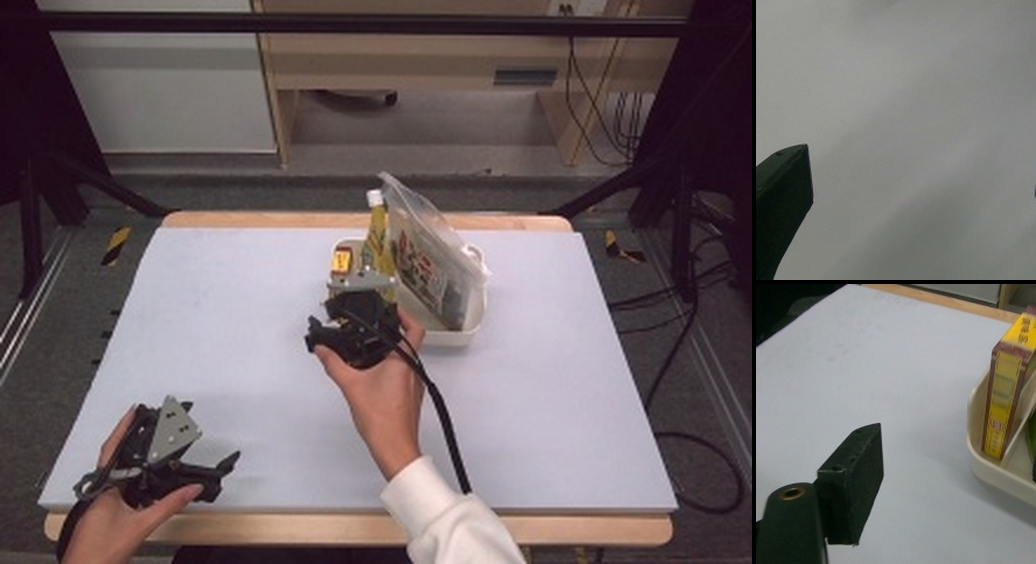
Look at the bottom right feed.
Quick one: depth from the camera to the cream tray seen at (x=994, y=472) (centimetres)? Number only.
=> 18.4
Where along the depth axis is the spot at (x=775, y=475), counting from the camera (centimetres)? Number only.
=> 27.0
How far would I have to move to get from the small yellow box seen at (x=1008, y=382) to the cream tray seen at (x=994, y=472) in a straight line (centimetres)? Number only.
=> 7.0
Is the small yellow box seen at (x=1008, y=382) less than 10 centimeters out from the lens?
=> No
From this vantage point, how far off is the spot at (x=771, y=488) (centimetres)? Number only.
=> 26.2
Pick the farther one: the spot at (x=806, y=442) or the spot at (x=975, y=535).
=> spot at (x=806, y=442)
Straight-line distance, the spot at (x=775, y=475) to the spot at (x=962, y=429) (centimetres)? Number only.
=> 19.4
